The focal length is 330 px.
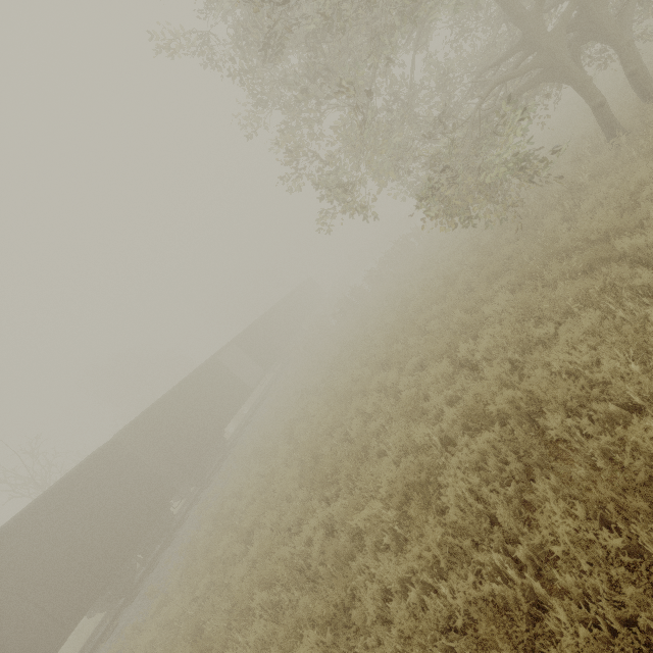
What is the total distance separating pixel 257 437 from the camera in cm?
1769

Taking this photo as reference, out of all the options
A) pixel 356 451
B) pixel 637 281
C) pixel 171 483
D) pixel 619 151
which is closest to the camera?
pixel 637 281

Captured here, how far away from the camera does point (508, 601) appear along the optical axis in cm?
311

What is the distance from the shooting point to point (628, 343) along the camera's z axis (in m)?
4.29

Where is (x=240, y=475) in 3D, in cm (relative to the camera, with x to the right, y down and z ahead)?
(-372, 646, 1410)

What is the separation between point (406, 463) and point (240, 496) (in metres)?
8.79

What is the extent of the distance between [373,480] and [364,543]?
1.18 meters

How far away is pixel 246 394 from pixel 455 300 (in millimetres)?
16487

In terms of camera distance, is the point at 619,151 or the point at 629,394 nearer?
the point at 629,394

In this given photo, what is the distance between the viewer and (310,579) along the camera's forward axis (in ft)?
20.0

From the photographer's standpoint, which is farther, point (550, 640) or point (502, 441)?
point (502, 441)

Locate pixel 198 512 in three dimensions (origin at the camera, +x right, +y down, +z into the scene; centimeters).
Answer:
(-553, 804, 1409)

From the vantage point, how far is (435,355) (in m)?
8.11

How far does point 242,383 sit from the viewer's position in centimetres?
2255

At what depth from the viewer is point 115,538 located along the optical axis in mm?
11930

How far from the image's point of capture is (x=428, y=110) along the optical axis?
11859mm

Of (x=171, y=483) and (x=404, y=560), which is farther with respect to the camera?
(x=171, y=483)

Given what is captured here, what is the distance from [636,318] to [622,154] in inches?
251

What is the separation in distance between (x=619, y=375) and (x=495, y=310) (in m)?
4.05

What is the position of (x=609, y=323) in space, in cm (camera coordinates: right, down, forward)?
(410, -4, 473)

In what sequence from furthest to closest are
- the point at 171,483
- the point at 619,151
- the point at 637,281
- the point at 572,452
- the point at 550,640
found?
the point at 171,483
the point at 619,151
the point at 637,281
the point at 572,452
the point at 550,640

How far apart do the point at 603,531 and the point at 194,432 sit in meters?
17.5
